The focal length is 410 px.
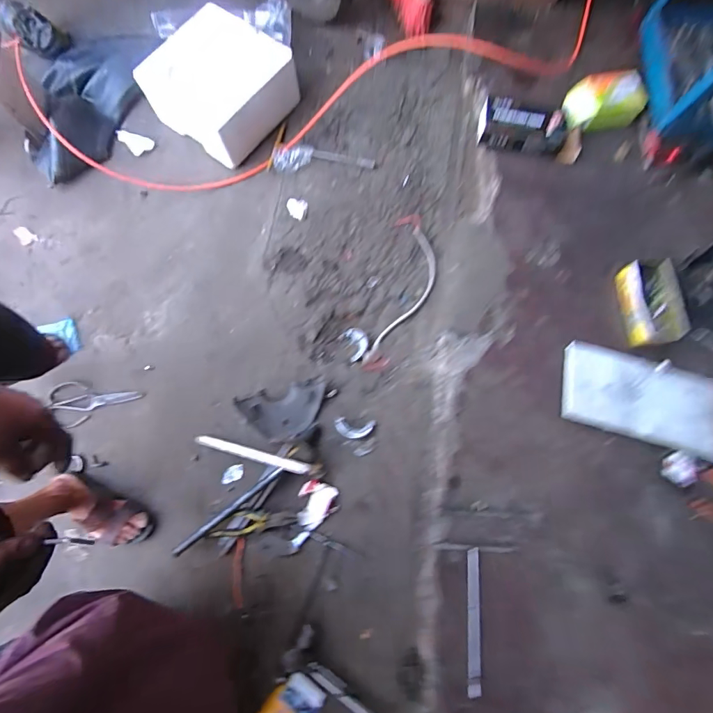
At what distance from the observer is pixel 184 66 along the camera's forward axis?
44.44 inches

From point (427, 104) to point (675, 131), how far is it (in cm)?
63.6

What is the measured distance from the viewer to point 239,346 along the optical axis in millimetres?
1029

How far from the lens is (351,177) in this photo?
1.146 meters

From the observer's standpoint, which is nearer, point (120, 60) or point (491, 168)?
point (491, 168)

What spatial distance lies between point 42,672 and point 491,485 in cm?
78.9

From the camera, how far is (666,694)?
0.805 m

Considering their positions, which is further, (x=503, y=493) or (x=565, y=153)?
(x=565, y=153)

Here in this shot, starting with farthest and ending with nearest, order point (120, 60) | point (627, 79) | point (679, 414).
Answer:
point (120, 60) > point (627, 79) > point (679, 414)

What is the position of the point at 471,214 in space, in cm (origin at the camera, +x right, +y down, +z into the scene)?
(30.2, -37.1, 107.2)

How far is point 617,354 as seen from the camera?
0.960 meters

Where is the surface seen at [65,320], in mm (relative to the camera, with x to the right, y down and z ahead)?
(-727, -90, 1025)

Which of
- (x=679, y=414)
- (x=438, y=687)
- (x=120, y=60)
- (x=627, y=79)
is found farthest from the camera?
(x=120, y=60)

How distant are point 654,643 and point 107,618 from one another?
102.4 cm

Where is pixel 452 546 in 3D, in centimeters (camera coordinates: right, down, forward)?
(19.9, 39.4, 84.7)

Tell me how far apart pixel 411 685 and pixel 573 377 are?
2.348ft

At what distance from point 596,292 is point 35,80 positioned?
5.331 feet

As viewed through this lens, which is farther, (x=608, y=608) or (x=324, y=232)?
(x=324, y=232)

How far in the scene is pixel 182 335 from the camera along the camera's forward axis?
1038 mm

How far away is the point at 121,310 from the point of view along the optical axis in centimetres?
105.0

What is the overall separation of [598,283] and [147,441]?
3.800 feet

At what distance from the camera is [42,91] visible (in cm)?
115.5

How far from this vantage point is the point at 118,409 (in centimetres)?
98.0
